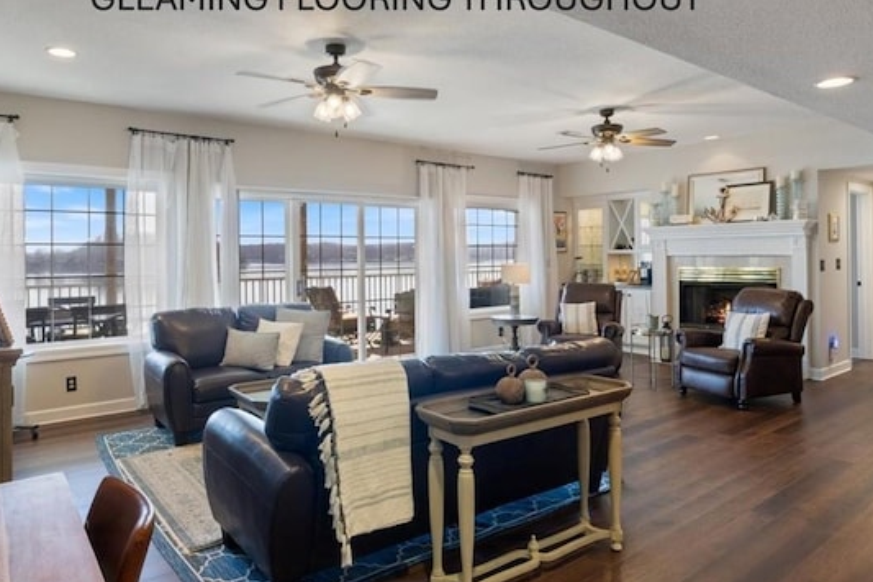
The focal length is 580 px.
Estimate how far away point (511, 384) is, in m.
2.461
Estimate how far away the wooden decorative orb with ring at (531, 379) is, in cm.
249.8
